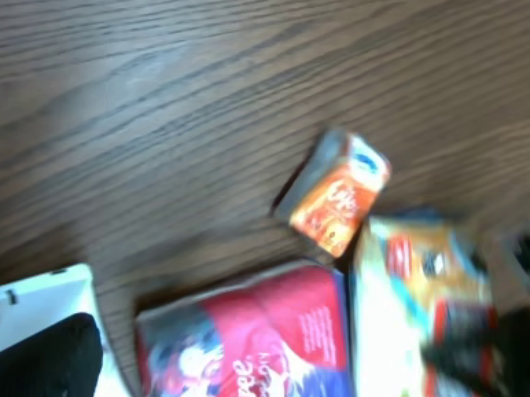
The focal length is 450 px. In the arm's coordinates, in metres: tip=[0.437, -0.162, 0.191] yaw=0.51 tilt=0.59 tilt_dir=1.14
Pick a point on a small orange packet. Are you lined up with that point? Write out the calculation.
Small orange packet: at (326, 205)
Spot straight below the gripper: (166, 200)
Offset right in the image ≈ 0.096 m
Offset up in the image ≈ -0.005 m
Image right, in the arm's axes = (cos(yaw), sin(yaw)) = (cos(0.51), sin(0.51)) = (0.873, 0.488)
Image up, in the arm's axes = (-sin(yaw), cos(yaw)) = (-0.488, 0.873)
Move = offset right × image right + offset up × image up = 0.096 × (0.873, 0.488) + (-0.005) × (-0.488, 0.873) = (0.086, 0.042) m
Goal = tip + move = (0.437, -0.162) + (0.086, 0.042) = (0.523, -0.120) m
Distance to move = √(0.086² + 0.042²) = 0.096 m
Lined up (within 0.02 m)? 0.096 ≥ 0.02, so no
